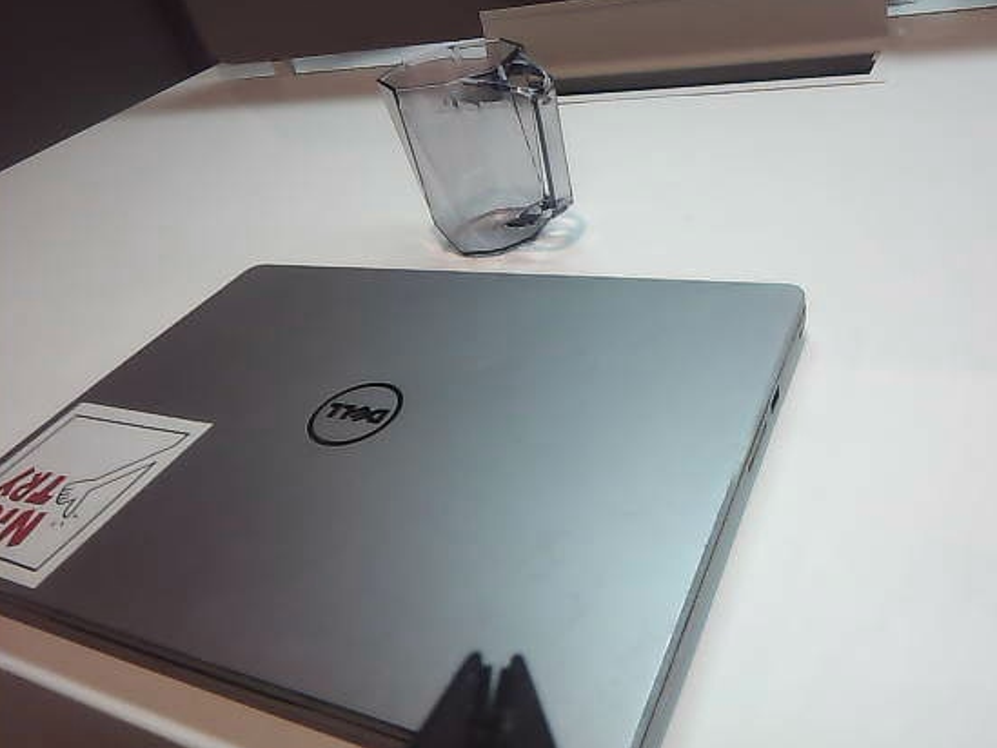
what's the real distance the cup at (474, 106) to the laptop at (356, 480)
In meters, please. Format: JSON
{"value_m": 0.222}

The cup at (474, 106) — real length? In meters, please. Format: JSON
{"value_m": 0.119}

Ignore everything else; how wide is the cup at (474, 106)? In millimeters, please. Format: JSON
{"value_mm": 85}

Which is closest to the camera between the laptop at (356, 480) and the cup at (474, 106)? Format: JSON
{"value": "laptop"}

